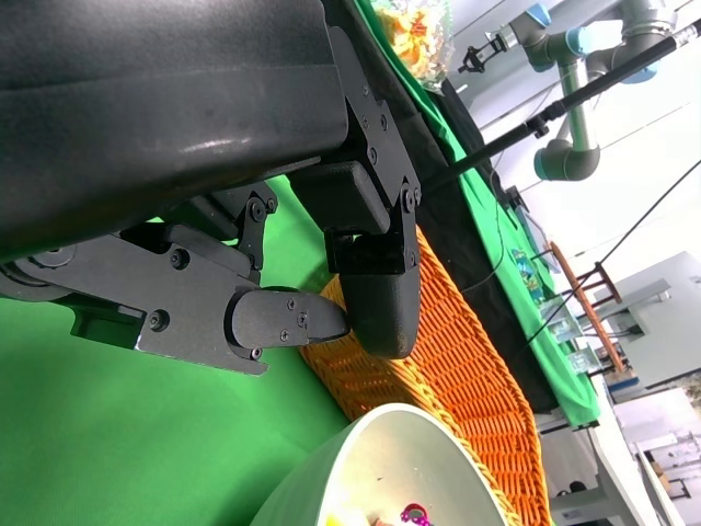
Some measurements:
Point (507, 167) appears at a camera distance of one hundred sixty-four centimetres.
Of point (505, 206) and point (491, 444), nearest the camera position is point (491, 444).
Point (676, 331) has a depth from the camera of one hundred eighteen centimetres.
